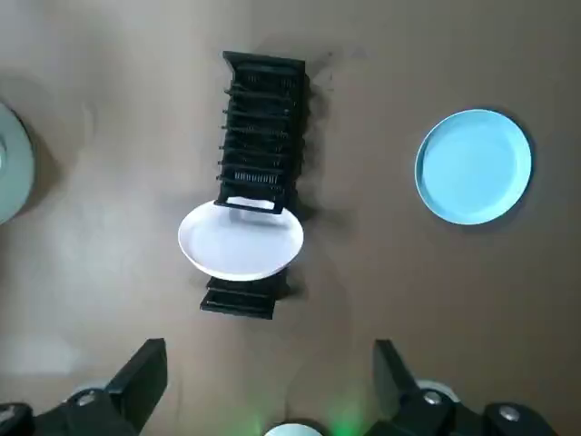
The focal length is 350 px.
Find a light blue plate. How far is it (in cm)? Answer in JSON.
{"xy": [473, 161], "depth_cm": 58.0}
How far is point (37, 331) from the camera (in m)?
0.69
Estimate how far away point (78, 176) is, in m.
0.63
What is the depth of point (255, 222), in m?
0.58
